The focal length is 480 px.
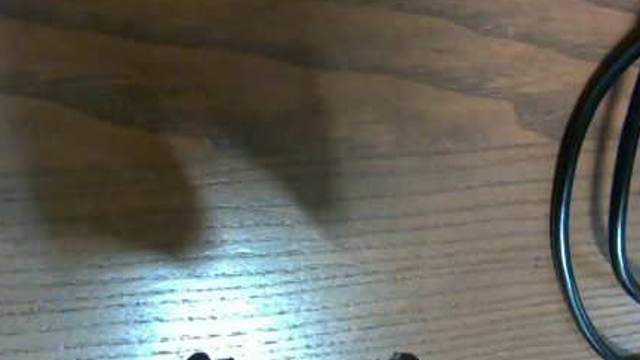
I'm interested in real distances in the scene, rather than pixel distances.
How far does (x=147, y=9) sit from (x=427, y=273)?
96 mm

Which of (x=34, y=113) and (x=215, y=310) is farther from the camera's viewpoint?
(x=215, y=310)

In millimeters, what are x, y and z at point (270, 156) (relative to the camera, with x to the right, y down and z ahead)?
(-12, -5, 114)

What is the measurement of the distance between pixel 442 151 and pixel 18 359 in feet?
0.38

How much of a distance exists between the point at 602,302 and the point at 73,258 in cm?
15.8

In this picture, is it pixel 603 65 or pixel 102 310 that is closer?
pixel 102 310

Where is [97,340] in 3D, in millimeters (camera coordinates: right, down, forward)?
(-54, 39, 113)

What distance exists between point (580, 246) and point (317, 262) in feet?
0.27

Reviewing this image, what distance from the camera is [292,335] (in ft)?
0.42

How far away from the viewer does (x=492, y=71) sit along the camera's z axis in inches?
4.94

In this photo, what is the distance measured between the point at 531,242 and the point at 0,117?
139mm

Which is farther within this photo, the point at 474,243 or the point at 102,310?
the point at 474,243

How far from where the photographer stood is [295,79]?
112 millimetres

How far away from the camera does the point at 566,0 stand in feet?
0.42

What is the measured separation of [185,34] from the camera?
10.3 cm

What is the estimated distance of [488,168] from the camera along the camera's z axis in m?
0.13

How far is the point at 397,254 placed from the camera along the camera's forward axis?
13.0cm

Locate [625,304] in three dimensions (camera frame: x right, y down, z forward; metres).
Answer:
(0.102, 0.041, 0.160)

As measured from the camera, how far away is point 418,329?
139mm

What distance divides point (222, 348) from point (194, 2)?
0.275 feet

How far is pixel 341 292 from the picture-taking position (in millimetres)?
128
